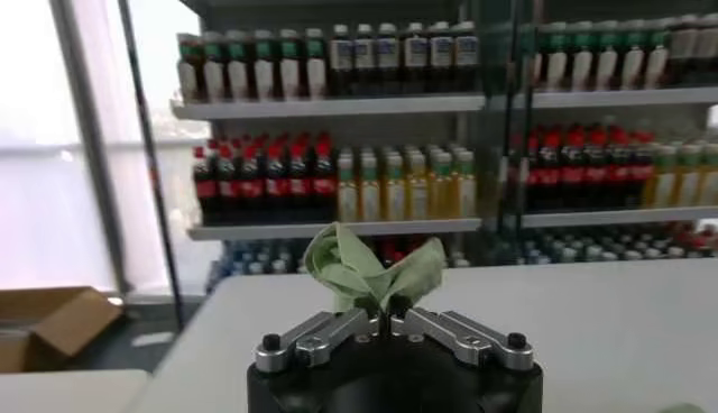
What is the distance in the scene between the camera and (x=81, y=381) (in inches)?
16.61

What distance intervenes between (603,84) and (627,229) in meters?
0.581

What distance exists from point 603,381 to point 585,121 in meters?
1.282

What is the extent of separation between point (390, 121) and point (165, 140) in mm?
1003

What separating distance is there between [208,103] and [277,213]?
0.372 metres

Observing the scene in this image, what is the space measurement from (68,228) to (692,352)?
2283 mm

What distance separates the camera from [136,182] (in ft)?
5.693

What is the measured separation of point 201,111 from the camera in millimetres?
1046

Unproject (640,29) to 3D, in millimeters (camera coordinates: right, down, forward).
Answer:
(808, -525, 1055)

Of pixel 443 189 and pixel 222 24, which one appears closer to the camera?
pixel 443 189

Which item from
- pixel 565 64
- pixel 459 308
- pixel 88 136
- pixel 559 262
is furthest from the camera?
pixel 88 136

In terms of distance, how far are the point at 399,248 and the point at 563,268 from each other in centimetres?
64.4

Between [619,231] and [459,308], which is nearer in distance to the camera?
[459,308]

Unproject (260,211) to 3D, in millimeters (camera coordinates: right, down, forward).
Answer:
(-301, -3, 1133)

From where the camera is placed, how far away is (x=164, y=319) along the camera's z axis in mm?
1867

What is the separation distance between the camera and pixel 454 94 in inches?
42.10

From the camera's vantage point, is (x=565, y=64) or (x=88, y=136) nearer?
(x=565, y=64)

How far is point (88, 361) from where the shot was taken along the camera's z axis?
1.595m

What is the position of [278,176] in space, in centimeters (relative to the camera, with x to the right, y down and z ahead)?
(-23.7, -10.5, 109.1)

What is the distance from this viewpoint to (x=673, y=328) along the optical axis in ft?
1.592

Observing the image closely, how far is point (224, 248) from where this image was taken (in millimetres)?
1349

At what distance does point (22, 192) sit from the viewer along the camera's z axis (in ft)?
5.753

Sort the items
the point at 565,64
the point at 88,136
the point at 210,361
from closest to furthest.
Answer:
the point at 210,361
the point at 565,64
the point at 88,136
